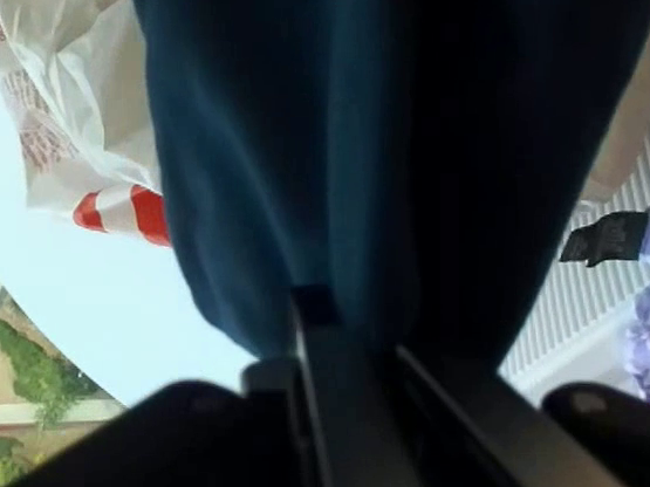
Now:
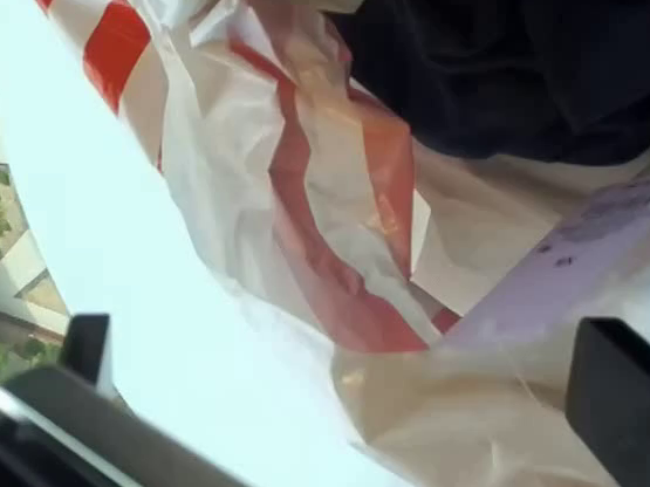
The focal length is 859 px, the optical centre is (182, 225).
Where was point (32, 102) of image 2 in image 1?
out of view
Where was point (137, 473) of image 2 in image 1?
on the gripper
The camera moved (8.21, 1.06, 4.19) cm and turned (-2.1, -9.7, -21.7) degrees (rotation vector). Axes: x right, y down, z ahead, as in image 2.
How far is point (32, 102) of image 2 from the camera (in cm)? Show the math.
Same point in image 1: out of view, so can't triangulate
Depth by eye ≈ 66.7 cm
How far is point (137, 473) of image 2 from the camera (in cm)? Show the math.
Same point in image 1: it moves with the camera, so can't triangulate
Depth by eye ≈ 9.5 cm
